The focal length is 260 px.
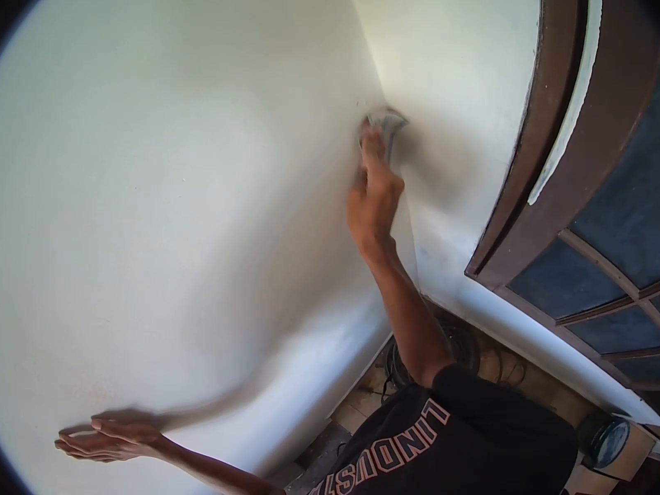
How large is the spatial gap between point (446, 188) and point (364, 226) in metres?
0.205

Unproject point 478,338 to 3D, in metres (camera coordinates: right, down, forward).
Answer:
(0.861, 0.528, 1.224)

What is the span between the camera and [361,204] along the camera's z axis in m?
0.304

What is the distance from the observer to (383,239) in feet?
1.048

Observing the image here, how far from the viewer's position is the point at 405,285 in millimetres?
328

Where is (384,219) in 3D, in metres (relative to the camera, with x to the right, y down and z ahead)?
(0.068, -0.035, 0.310)

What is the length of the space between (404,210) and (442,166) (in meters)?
0.240

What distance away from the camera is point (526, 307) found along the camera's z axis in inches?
21.50

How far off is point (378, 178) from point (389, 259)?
106 mm

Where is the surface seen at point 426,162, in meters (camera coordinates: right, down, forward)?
(0.156, -0.139, 0.375)

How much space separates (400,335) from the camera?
0.350 meters

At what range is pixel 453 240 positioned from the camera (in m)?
0.570

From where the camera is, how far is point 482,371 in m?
1.140

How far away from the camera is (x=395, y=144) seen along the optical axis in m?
0.383

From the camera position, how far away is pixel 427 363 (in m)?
0.337

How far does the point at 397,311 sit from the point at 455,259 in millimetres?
430
